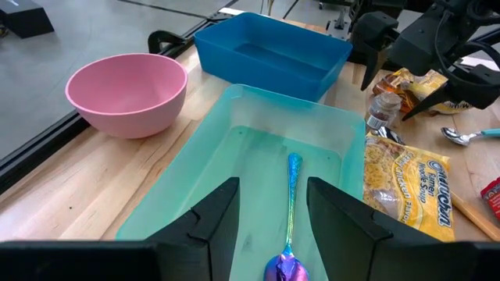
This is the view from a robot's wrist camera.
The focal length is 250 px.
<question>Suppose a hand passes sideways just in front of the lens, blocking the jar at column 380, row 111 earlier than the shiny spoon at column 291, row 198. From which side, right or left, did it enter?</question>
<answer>right</answer>
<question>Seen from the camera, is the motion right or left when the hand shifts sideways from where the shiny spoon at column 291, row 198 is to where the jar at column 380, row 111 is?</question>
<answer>right</answer>
